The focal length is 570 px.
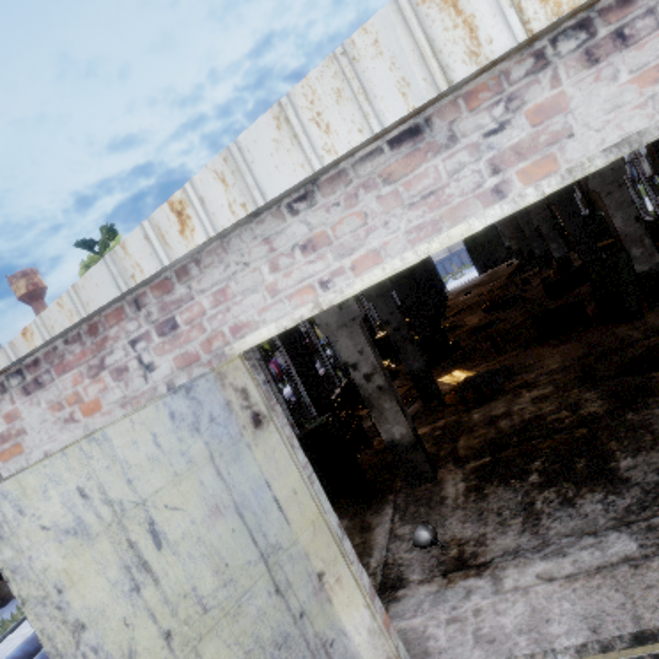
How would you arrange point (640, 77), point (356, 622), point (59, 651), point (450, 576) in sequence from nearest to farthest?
point (59, 651) → point (640, 77) → point (356, 622) → point (450, 576)

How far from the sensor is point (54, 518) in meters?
3.39

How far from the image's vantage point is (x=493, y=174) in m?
4.79

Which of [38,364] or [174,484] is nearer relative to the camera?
[174,484]

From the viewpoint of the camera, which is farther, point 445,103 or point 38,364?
point 38,364

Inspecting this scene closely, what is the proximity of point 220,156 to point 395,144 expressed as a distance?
1.45 meters

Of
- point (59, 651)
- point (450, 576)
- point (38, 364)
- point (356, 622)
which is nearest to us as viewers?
point (59, 651)

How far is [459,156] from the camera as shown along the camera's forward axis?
481 cm

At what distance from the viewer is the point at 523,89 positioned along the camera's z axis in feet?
15.3

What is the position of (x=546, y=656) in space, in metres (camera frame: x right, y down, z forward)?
(2.01, 3.11, 5.48)

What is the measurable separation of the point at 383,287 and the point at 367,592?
1165 cm

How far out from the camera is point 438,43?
14.7 ft

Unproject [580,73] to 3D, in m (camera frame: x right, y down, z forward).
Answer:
(1.74, -1.81, 4.59)

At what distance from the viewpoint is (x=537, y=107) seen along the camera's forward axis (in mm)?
4672

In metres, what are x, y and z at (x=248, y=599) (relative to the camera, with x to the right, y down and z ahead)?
(-0.66, 2.19, 4.35)

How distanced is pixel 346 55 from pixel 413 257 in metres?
1.64

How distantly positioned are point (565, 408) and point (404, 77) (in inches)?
346

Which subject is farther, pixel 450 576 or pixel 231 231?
pixel 450 576

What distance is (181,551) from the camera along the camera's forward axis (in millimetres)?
4036

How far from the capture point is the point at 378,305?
16.6 m

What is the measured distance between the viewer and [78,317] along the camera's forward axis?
5.40 meters

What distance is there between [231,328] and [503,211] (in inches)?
99.1

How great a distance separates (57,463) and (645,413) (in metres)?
9.29
